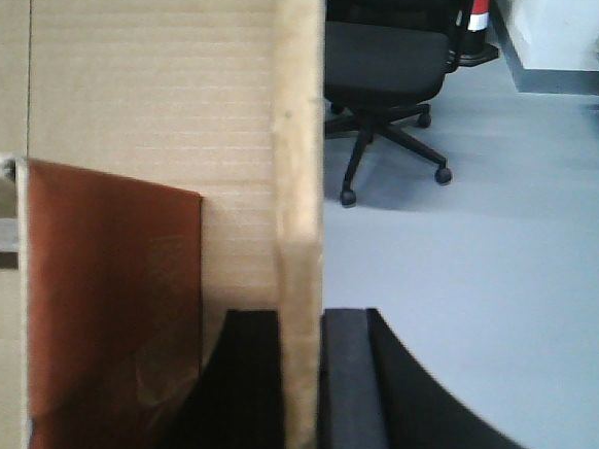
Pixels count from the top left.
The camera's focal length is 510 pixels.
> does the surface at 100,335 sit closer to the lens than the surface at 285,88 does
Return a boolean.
false
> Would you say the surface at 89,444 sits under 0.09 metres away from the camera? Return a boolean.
false
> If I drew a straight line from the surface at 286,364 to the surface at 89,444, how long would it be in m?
0.097 metres
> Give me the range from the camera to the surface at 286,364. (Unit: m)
0.086 metres
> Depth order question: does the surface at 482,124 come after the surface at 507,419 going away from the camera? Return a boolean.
true
